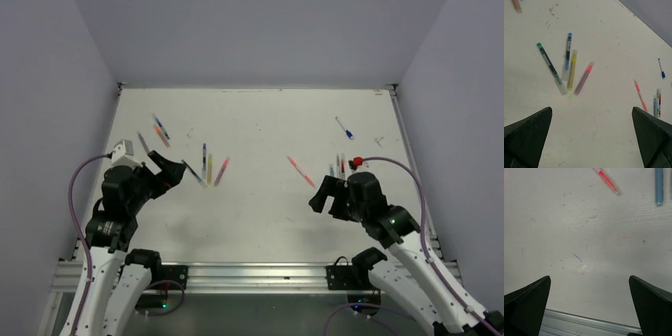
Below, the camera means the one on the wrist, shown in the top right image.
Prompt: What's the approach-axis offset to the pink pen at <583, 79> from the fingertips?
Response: 0.192 meters

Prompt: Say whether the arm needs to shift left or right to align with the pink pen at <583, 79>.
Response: Left

